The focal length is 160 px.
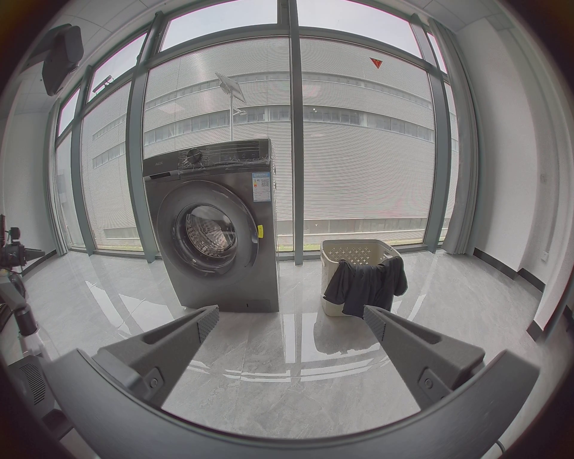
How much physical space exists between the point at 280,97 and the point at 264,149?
86.5 cm

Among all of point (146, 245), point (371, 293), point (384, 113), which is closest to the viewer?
point (371, 293)

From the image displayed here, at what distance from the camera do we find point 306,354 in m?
0.55

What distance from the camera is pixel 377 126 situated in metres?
1.04

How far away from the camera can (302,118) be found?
907mm

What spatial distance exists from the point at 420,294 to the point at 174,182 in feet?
4.93

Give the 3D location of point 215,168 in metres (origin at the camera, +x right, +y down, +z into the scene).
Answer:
(-0.264, -0.228, 0.523)

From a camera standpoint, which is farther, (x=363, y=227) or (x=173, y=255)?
(x=363, y=227)

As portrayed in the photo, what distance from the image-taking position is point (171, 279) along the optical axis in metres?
0.69

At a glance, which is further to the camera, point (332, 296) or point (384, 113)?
point (384, 113)

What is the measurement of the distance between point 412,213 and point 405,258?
0.47m

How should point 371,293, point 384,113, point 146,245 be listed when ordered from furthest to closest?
point 146,245, point 384,113, point 371,293

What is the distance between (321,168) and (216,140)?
863 mm

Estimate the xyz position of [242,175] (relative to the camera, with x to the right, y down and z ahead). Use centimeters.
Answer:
(-16.5, -19.8, 54.2)

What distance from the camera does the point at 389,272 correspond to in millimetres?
589

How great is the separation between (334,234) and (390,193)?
2.139ft

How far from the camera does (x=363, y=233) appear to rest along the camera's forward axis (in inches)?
53.24

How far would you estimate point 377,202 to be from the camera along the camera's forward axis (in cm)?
126.2

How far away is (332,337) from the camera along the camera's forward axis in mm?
622

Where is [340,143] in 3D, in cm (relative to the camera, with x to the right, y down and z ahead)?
(42.0, -68.2, 109.7)

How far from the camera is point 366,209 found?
4.195ft

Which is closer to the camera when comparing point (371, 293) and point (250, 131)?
point (371, 293)

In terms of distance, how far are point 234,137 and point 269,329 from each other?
1.30m
